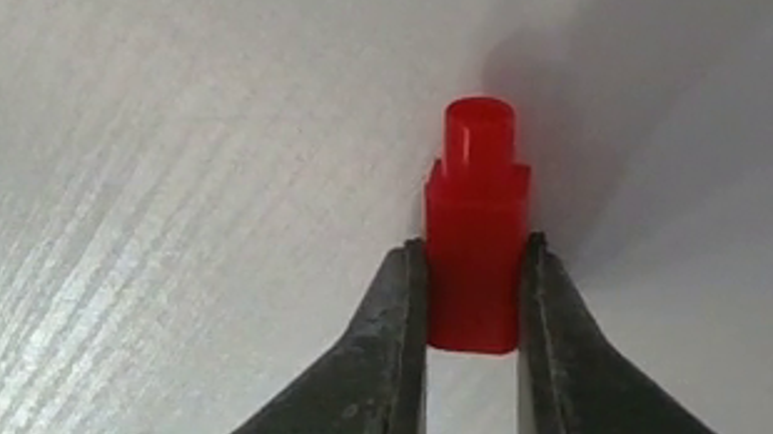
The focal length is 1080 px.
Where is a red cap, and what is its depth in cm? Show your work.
Pixel: (477, 188)
Endpoints: (468, 349), (482, 98)
Size in pixels = √((482 - 468)² + (349 - 98)²) = 251 px
Physical size ≈ 3.4 cm
Depth = focal length · physical size / size in pixels = 1080 · 3.4 / 251 = 14.6 cm
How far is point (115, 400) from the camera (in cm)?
17.5
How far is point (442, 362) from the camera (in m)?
0.16
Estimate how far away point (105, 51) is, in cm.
14.5
